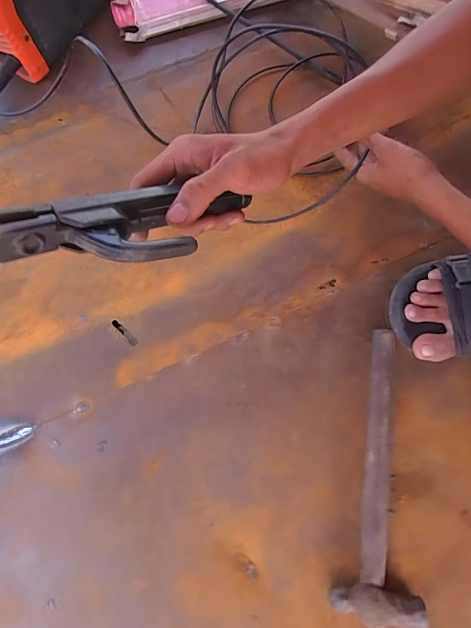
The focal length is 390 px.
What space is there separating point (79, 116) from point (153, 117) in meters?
0.12

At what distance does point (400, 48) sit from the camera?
29.1 centimetres

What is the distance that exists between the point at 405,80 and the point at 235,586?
520 millimetres

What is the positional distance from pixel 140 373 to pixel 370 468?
0.28 meters

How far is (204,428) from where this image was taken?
487 mm

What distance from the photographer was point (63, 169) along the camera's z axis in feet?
1.70

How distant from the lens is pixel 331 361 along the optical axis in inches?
20.02

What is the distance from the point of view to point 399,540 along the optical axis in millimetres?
491

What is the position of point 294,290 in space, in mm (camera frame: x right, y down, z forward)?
(75, -36, 514)

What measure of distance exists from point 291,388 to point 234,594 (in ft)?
0.72

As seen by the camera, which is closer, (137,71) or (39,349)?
(39,349)

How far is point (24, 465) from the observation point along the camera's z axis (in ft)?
1.52

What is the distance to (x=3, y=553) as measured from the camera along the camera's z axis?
0.45 metres

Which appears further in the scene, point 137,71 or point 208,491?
point 137,71

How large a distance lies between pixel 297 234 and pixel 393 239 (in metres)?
0.13

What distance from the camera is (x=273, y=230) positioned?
52.4cm

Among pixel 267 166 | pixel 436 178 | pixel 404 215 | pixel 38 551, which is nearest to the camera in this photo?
pixel 267 166

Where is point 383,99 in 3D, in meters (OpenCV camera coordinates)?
(0.117, -0.171, 0.292)

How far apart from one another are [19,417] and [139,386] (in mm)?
146

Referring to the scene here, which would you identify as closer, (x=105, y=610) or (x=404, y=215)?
(x=105, y=610)

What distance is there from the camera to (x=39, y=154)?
0.51 meters

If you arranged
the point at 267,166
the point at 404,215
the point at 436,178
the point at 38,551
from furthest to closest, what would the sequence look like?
the point at 404,215 > the point at 38,551 > the point at 436,178 > the point at 267,166

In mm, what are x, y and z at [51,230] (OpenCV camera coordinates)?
(-108, -50, 213)
